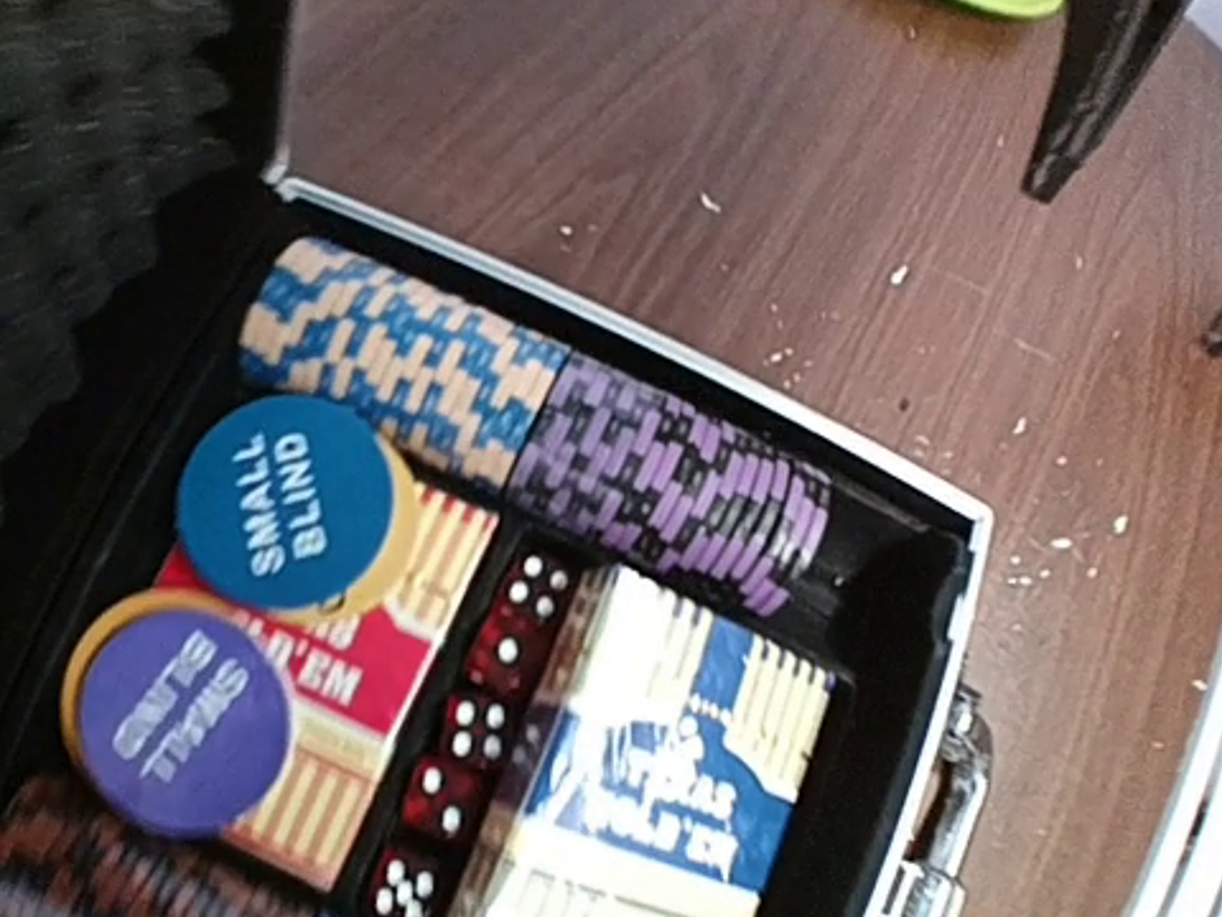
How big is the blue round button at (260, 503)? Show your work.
Real size ≈ 4.8 cm
Endpoints: (179, 503), (393, 503)
Size in the image = 393 − 179 = 214 px
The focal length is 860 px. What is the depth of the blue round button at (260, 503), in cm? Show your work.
Depth = focal length × real size / size in the image = 860 × 4.8 / 214 = 19.3 cm
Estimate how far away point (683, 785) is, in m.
0.18
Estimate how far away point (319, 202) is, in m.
0.20
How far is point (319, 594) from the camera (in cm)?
17.7
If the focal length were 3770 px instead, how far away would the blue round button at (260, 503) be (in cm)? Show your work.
Depth = focal length × real size / size in the image = 3770 × 4.8 / 214 = 84.6 cm
